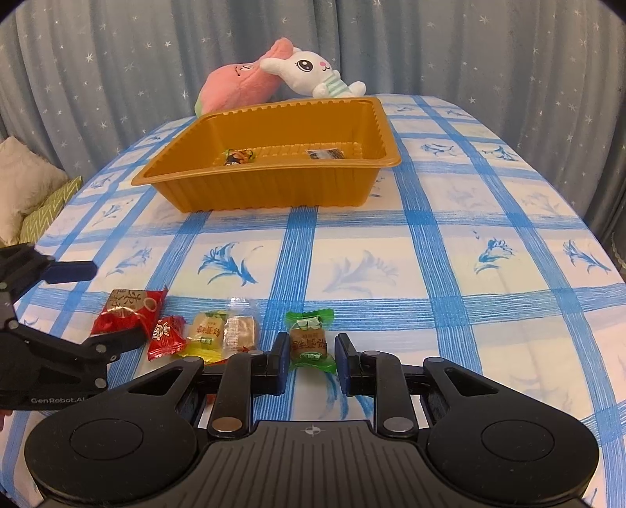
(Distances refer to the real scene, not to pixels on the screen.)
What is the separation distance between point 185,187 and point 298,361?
0.725ft

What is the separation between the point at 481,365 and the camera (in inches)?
6.12

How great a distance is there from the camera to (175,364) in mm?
81

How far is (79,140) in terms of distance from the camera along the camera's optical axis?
30.52 inches

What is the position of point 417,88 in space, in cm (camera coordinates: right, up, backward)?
(29.5, 50.9, -66.5)

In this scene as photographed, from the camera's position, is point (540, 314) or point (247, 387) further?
point (540, 314)

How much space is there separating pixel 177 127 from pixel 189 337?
65.8 centimetres

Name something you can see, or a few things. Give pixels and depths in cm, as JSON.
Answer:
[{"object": "blue checked cloth", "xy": [450, 254], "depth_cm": 22.7}, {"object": "green-wrapped candy", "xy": [310, 340], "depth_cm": 14.5}, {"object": "pink plush", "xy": [239, 86], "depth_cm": 46.6}, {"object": "orange tray", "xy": [274, 188], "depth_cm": 26.9}, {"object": "white rabbit plush", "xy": [313, 74], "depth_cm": 43.0}]

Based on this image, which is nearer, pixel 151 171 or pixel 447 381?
pixel 447 381

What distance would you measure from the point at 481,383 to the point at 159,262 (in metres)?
0.277

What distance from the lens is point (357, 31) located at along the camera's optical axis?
0.547 m

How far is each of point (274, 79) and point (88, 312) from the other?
505mm

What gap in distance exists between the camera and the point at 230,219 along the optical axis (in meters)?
0.295

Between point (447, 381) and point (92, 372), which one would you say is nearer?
point (447, 381)

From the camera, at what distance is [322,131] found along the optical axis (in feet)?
1.264

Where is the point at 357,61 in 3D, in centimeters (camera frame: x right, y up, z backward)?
(11.7, 53.9, -60.6)

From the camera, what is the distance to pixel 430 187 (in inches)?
11.90

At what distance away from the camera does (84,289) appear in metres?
0.243
